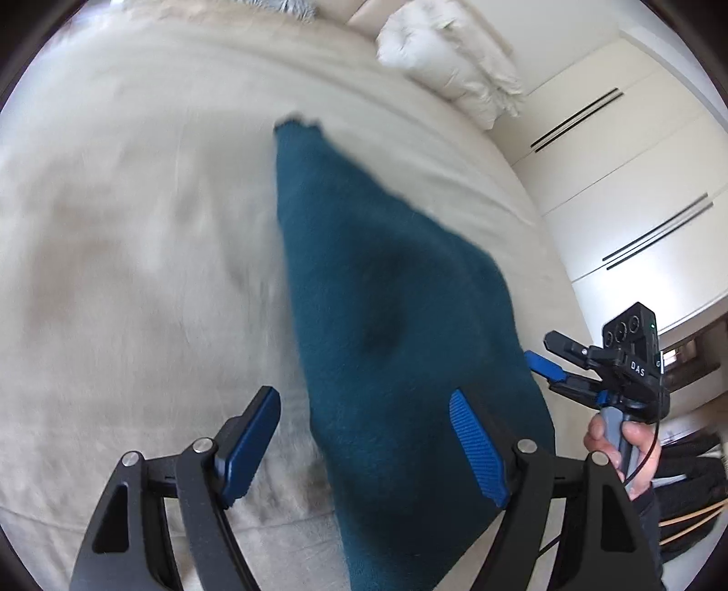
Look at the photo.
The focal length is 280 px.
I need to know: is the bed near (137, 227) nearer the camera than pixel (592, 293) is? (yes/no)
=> Yes.
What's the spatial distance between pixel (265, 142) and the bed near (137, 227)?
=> 14.5 cm.
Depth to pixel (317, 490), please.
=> 13.3 cm.
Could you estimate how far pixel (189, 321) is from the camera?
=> 13.0 cm.
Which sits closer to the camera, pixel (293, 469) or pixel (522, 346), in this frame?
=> Pixel (293, 469).
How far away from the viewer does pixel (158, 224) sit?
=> 13.2 cm.
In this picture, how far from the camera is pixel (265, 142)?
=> 21.0 cm.
